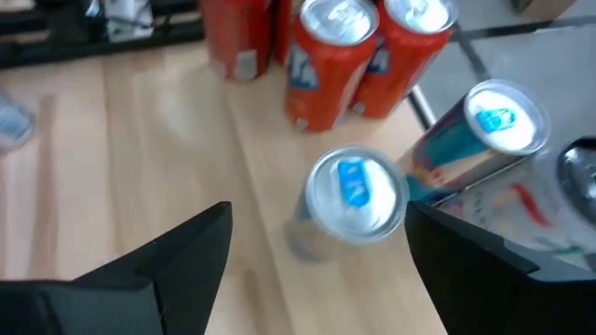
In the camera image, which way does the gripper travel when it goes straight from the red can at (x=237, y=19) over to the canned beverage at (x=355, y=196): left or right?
Right.
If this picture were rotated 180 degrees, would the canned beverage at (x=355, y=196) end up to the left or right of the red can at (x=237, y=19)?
Left.
